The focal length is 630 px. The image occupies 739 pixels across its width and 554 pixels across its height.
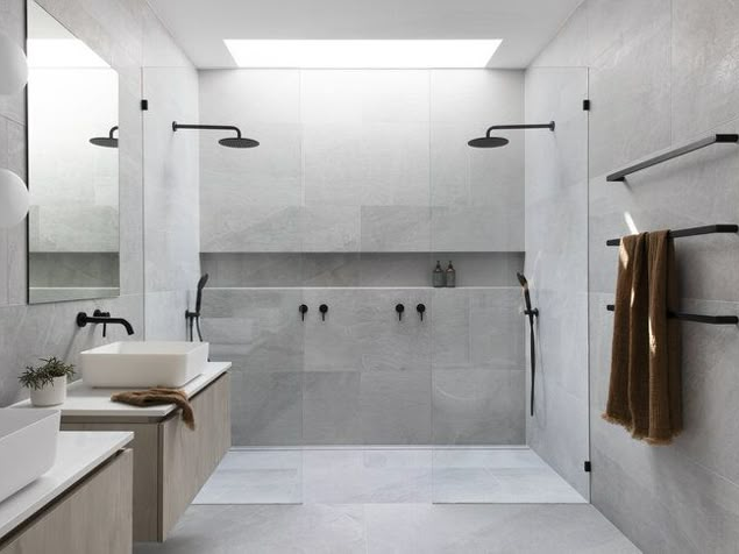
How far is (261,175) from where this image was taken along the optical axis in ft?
11.0

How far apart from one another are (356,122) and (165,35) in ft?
4.13

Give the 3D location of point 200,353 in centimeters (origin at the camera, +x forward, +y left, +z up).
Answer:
(275, 75, -34)

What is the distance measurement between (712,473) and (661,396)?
307mm

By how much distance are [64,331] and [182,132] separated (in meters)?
1.35

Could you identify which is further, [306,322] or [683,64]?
[306,322]

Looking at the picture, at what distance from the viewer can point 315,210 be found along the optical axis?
3423 millimetres

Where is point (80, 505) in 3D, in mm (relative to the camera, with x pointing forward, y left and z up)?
(1417, 663, -525)

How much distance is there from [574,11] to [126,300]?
289cm

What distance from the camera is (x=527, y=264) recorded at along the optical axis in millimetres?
3343

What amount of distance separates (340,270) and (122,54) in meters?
1.54

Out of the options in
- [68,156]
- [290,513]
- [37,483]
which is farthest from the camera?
[290,513]

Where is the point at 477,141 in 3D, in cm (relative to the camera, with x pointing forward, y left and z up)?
(335, -58, 72)

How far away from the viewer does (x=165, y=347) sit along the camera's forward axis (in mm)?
2978

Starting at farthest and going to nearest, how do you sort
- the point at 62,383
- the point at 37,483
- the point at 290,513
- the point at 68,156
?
1. the point at 290,513
2. the point at 68,156
3. the point at 62,383
4. the point at 37,483

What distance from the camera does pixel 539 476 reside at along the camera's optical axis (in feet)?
11.1

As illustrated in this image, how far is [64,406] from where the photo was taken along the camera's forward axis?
2.11 metres

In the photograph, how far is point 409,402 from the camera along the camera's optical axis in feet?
11.1

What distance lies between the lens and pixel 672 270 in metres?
2.43

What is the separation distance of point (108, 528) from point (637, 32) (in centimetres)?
285

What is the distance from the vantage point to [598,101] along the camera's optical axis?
3.26 meters

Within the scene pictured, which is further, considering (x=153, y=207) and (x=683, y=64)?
(x=153, y=207)

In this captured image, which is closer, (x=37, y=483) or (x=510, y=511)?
(x=37, y=483)
